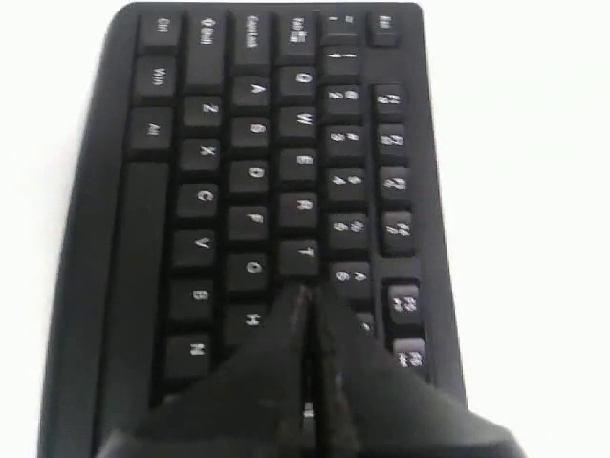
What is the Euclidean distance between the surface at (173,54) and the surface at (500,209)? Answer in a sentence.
The surface at (173,54) and the surface at (500,209) sit about 151 mm from each other.

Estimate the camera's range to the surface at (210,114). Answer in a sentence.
The surface at (210,114) has a depth from the camera of 186 mm.

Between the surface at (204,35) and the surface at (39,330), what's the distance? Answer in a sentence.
Between the surface at (204,35) and the surface at (39,330), the distance is 132 mm.

